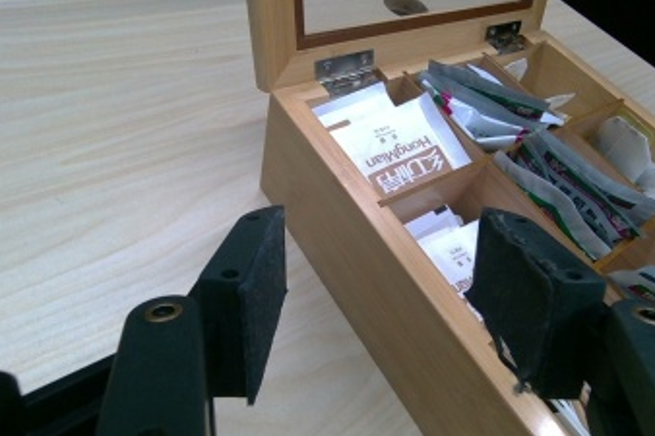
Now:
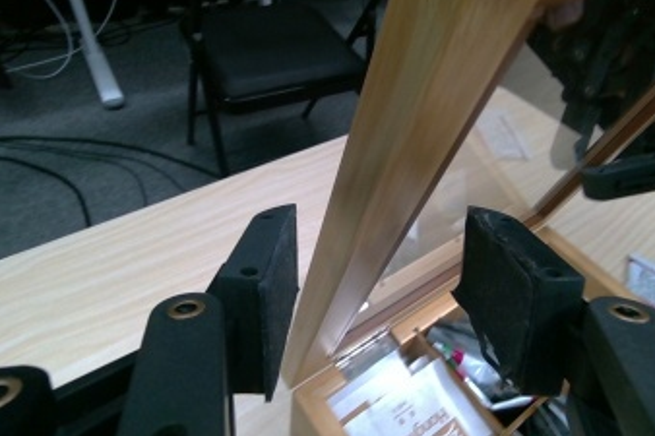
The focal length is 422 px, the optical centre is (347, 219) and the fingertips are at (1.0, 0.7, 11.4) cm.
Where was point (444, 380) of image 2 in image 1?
[430, 113]
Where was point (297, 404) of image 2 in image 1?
[275, 105]
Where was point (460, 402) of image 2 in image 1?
[444, 133]
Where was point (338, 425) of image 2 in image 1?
[321, 128]
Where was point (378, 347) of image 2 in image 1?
[364, 79]
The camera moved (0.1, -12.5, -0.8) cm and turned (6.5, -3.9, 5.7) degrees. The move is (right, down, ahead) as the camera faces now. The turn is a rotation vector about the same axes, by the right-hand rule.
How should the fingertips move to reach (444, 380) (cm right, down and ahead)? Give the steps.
Match in image 1: (430, 113)
Lens distortion: small
Without the rotation = (430, 113) rotated by (-6.5, 3.9, -5.7) degrees = (449, 152)
Shift in y = 152 - 380 = -228 px
Pixels from centre = 152 - 219 = -67 px
Depth = (focal length * move down - pixels from centre * move ahead) / shift = (422 * (-12.5) - (-67) * (-0.8)) / (-228) = (-5275 - 53.6) / (-228) = -5328.6 / (-228) = 23.4 cm
Right of the camera = (x - centre x) * depth / focal length = (444 - 347) * 23.4 / 422 = 5.4 cm
Down from the camera = (y - centre y) * depth / focal length = (380 - 219) * 23.4 / 422 = 8.9 cm
Offset = (right, down, depth) - fingertips = (5.4, 8.9, 23.4) - (1.0, 0.7, 11.4) = (4.4, 8.2, 12.0) cm
Between the fingers? no
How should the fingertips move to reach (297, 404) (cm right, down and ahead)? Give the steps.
Match in image 1: (275, 105)
Lens distortion: small
Without the rotation = (275, 105) rotated by (-6.5, 3.9, -5.7) degrees = (297, 162)
Shift in y = 162 - 404 = -242 px
Pixels from centre = 162 - 219 = -57 px
Depth = (focal length * move down - pixels from centre * move ahead) / shift = (422 * (-12.5) - (-57) * (-0.8)) / (-242) = (-5275 - 45.6) / (-242) = -5320.6 / (-242) = 22.0 cm
Right of the camera = (x - centre x) * depth / focal length = (297 - 347) * 22.0 / 422 = -2.6 cm
Down from the camera = (y - centre y) * depth / focal length = (404 - 219) * 22.0 / 422 = 9.6 cm
Offset = (right, down, depth) - fingertips = (-2.6, 9.6, 22.0) - (1.0, 0.7, 11.4) = (-3.6, 8.9, 10.6) cm
Between the fingers? no
